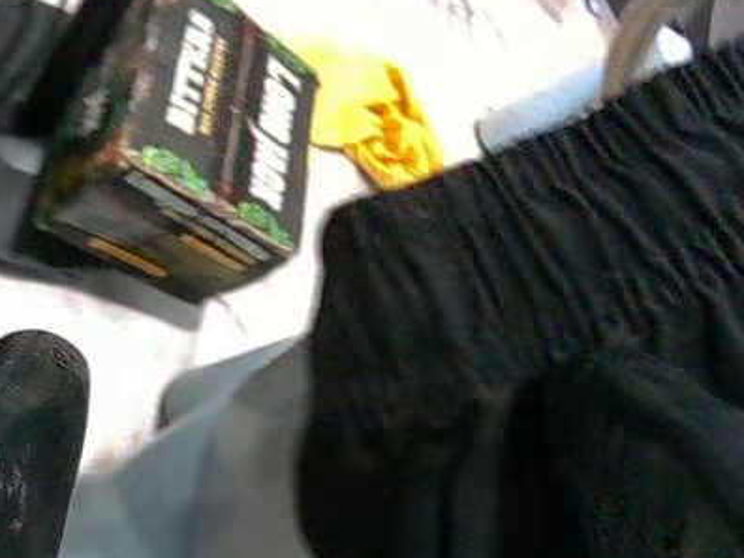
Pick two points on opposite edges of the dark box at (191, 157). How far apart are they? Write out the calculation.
Real size ≈ 27.7 cm
Endpoints: (134, 273), (257, 27)
Size in the image = √((257 - 134)² + (273 - 27)²) = 275 px
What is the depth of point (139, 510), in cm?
40.0
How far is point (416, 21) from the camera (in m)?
1.24
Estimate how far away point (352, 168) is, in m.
1.03
